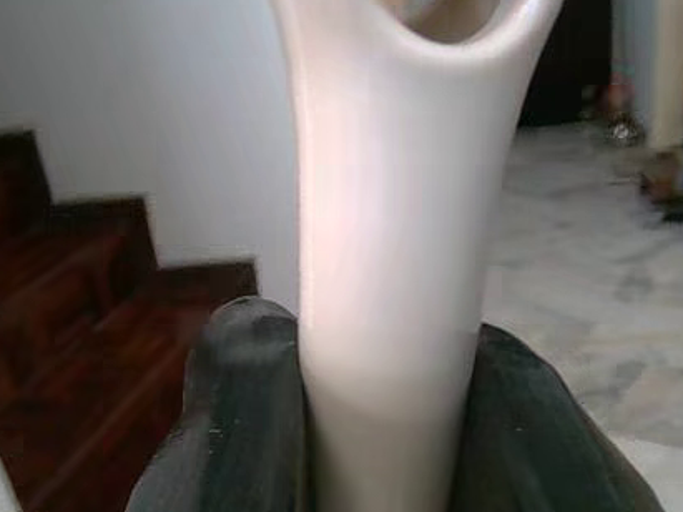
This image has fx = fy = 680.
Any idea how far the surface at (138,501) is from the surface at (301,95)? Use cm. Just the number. 4.2
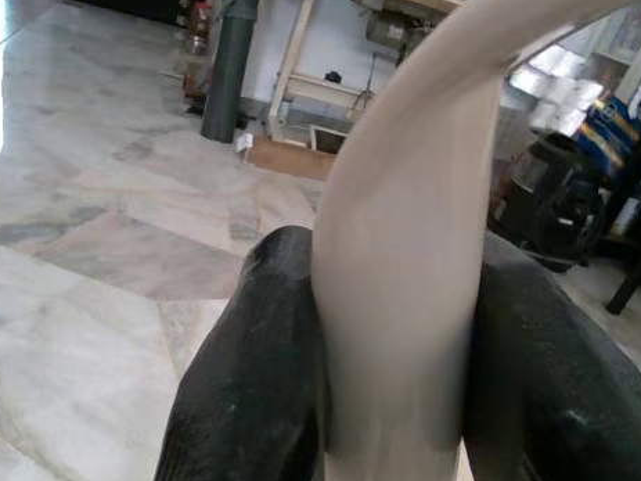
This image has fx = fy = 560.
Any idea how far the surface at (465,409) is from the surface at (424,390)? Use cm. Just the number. 0.9
